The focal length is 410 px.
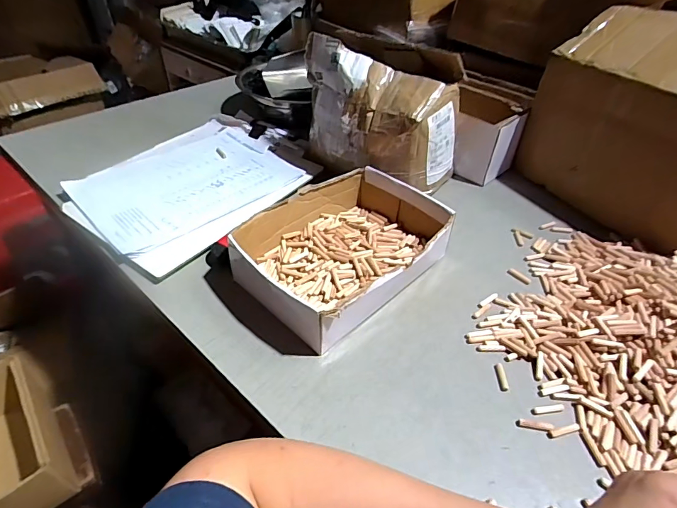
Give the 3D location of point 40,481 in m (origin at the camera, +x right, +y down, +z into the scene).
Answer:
(-0.366, 0.278, 0.506)

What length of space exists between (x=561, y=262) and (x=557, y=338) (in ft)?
0.521

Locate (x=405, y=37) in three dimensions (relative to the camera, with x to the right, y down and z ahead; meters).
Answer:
(0.141, -0.457, 0.876)

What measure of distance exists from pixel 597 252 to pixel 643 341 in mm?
173

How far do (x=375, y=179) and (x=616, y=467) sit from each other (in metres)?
0.411

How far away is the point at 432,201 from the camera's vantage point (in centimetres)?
53.4

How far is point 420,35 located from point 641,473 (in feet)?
2.901

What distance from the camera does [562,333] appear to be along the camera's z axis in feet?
1.404

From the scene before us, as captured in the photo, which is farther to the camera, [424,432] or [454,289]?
[454,289]

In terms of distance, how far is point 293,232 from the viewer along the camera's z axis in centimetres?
54.3

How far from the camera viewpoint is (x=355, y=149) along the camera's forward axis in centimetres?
60.6

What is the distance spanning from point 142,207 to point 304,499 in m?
0.458

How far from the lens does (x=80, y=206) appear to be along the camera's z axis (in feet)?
1.882

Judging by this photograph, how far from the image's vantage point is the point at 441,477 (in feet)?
1.104

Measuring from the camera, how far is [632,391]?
383mm

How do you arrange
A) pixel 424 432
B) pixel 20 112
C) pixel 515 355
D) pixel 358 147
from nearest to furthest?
pixel 424 432, pixel 515 355, pixel 358 147, pixel 20 112

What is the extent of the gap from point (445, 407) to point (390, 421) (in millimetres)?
56

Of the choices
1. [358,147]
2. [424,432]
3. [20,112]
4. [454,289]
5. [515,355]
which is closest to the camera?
[424,432]

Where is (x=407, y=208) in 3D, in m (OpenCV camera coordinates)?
(0.095, -0.062, 0.566)

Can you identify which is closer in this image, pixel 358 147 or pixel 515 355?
pixel 515 355

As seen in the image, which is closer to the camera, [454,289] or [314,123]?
[454,289]

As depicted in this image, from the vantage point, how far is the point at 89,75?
178.2 centimetres

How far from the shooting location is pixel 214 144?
72.6 cm
